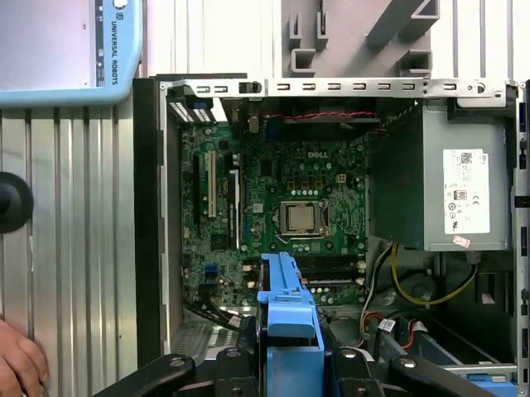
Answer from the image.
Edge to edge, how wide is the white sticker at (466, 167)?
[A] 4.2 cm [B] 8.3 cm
[A] 4.2 cm
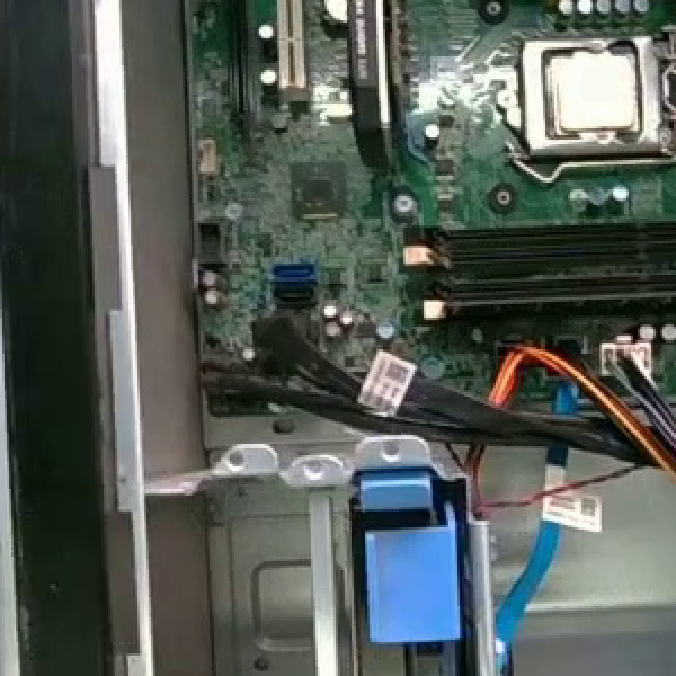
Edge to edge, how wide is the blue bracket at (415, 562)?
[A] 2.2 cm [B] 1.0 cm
[A] 2.2 cm
